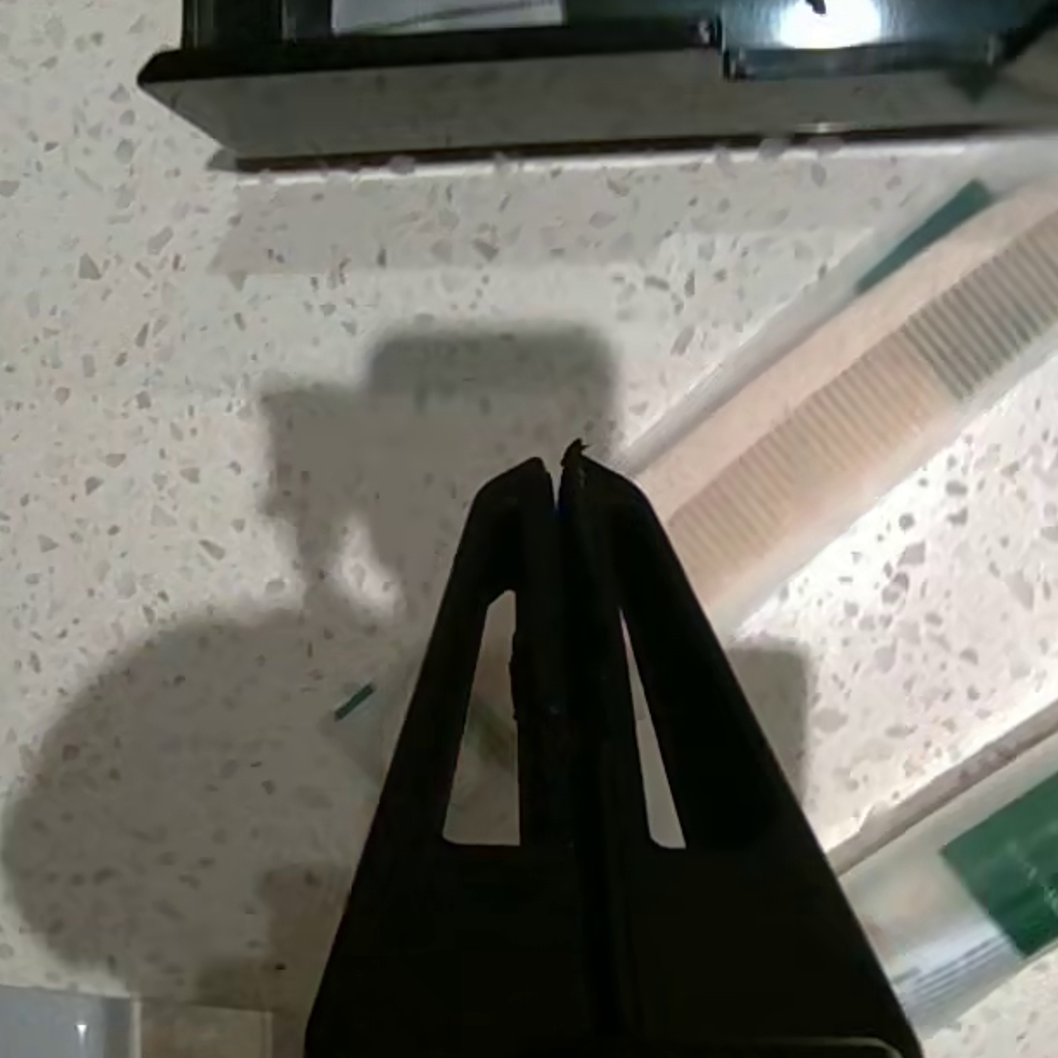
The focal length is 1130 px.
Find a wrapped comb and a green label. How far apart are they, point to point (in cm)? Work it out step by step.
Wrapped comb: at (878, 387), depth ≈ 19.9 cm
Green label: at (1051, 859), depth ≈ 18.7 cm
Gap in the image plane ≈ 8.4 cm
Depth gap = 19.9 - 18.7 = 1.2 cm
Distance = √(gap in the image plane² + depth gap²) = √(8.4² + 1.2²) = 8.5 cm
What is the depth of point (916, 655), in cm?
20.3
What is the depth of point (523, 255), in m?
0.21
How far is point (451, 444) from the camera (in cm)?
21.6
